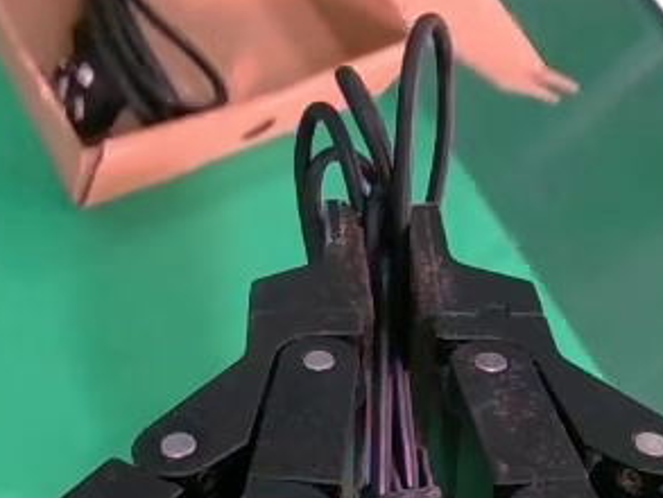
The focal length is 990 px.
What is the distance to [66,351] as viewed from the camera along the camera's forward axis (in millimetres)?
398

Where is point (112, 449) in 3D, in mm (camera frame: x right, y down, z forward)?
(-86, 78, 387)

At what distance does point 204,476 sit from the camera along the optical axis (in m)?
0.099

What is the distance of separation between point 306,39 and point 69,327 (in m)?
0.208

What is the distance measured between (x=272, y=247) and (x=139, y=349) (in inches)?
3.22

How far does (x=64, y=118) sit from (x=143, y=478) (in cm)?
32.8

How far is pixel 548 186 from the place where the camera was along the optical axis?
156.3 centimetres

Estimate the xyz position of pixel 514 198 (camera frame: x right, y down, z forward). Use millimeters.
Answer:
(281, -79, 1521)

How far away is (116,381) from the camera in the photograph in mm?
401

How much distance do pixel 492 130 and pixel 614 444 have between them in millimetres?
1495

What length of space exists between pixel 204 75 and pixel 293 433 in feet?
1.314

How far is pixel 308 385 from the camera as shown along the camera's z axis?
0.111 metres

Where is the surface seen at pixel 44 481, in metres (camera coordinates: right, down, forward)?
(-0.108, 0.087, 0.372)

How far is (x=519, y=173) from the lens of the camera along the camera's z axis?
1546 millimetres

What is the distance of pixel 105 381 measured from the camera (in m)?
0.399

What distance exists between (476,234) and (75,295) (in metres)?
0.205

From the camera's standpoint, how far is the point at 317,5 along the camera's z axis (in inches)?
20.79

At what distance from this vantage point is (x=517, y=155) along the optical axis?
5.127ft
